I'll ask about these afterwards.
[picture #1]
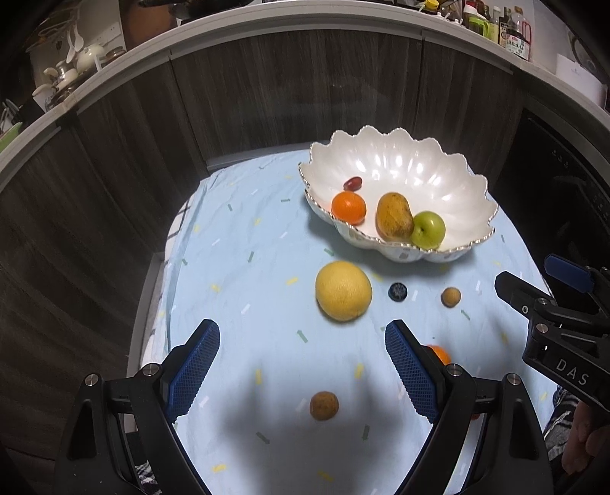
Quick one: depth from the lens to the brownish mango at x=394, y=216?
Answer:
25.9 cm
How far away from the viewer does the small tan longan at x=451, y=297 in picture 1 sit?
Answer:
22.3 cm
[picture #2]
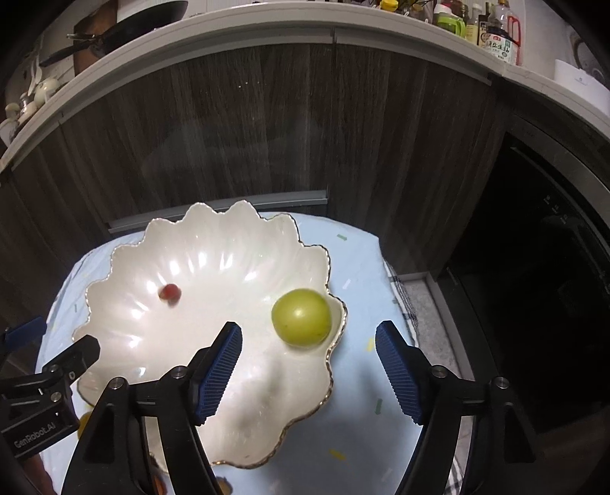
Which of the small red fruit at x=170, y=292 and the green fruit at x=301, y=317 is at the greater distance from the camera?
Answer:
the small red fruit
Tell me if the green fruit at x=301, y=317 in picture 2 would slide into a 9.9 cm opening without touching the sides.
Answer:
yes
